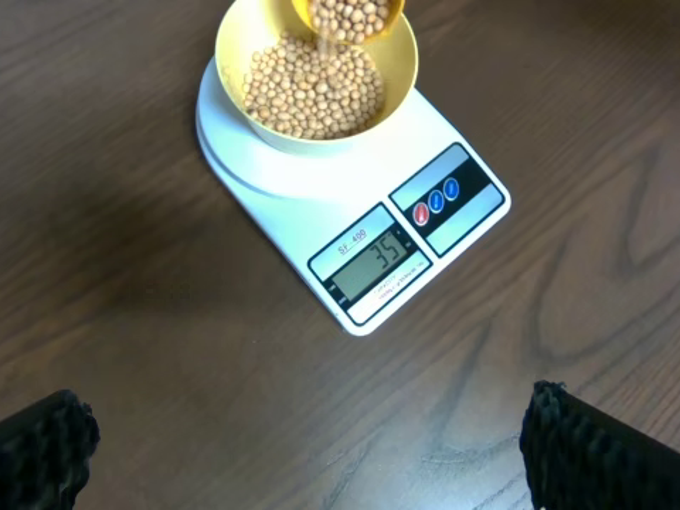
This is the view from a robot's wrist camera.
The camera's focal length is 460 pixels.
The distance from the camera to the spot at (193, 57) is 353 millimetres.
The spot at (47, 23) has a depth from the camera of 349 millimetres.
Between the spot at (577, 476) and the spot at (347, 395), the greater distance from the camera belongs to the spot at (347, 395).
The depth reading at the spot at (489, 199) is 328 millimetres.
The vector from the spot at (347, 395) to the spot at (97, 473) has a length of 163 millimetres.
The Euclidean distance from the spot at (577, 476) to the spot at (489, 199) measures 264 millimetres.
